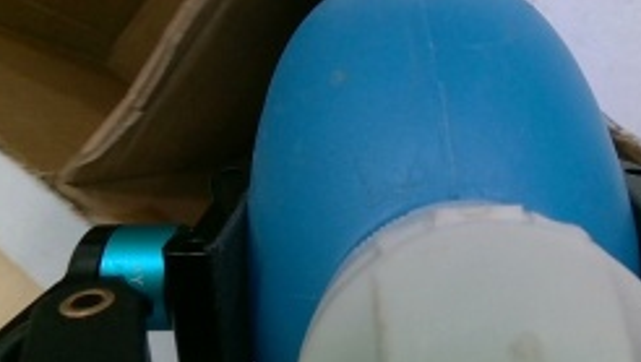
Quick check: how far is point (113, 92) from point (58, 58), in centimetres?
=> Around 2.6 centimetres.
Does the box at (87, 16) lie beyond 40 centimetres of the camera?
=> No
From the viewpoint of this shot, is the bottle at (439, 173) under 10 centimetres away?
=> Yes
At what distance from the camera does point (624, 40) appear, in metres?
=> Maybe 0.274 metres.
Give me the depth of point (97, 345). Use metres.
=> Maybe 0.067 metres.
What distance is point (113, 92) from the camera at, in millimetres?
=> Close to 276 millimetres.
